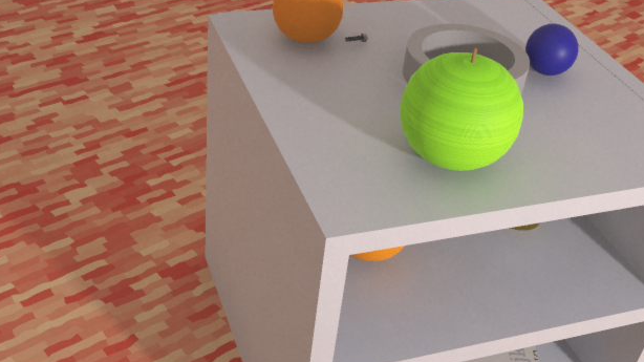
- distance from the ball at (x=552, y=49) to the surface at (x=603, y=281) (cm): 20
- the surface at (x=594, y=221) → the surface at (x=67, y=285) length (cm): 53
- the ball at (x=552, y=49) camera depth (cm): 68
- depth at the surface at (x=158, y=301) (cm): 85
